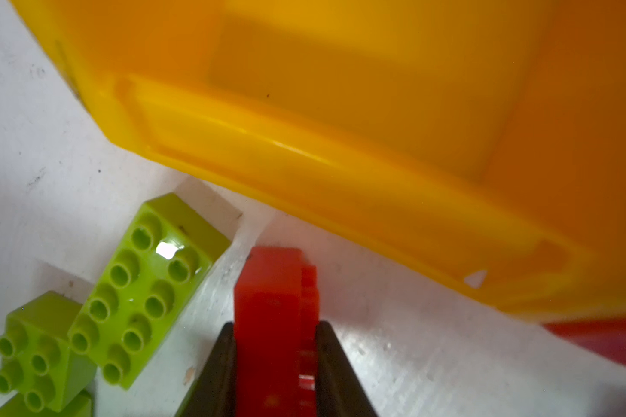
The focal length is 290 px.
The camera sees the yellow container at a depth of 9.1 cm.
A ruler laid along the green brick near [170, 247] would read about 6.6 cm.
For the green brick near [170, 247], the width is 3.0 cm.
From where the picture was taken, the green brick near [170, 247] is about 9.9 cm away.
